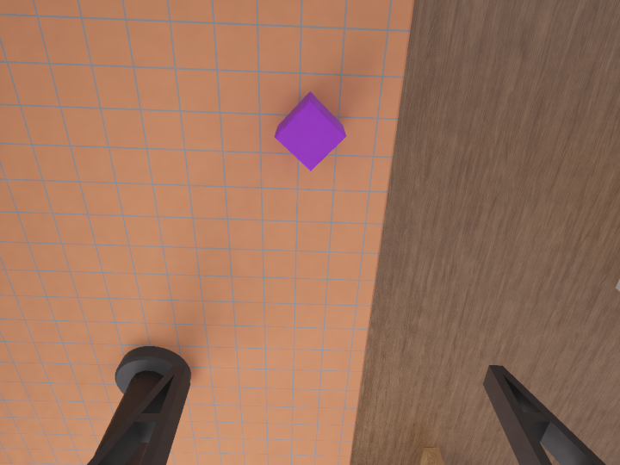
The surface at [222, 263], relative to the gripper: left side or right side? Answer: Left
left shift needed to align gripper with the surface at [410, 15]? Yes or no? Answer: No
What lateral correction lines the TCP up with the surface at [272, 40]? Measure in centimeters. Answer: 3.9 centimeters to the left
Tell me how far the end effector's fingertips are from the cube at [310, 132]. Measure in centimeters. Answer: 22.9 centimeters
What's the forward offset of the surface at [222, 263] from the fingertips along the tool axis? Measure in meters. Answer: 0.267 meters
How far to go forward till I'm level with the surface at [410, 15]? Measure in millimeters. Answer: 272 millimeters
